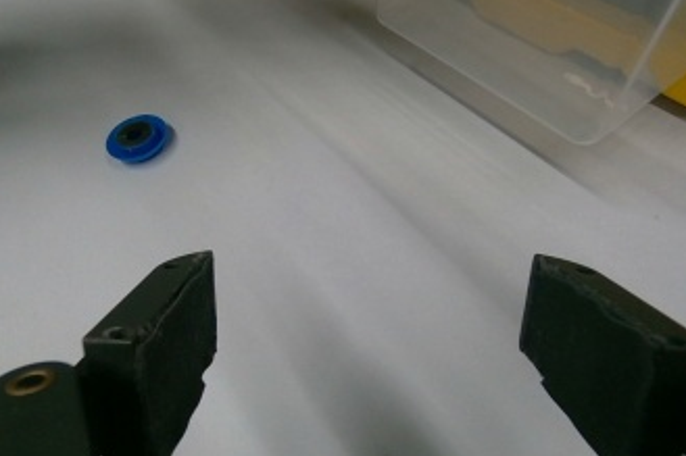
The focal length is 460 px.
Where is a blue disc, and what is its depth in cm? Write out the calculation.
Pixel: (138, 136)
Edge pixels: (120, 157), (158, 119)
Size in pixels = √((158 - 120)² + (157 - 119)²) = 54 px
True size ≈ 2.6 cm
Depth = focal length · true size / size in pixels = 460 · 2.6 / 54 = 22.1 cm
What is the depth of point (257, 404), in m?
0.149
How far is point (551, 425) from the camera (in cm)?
13.5
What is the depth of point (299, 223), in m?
0.185
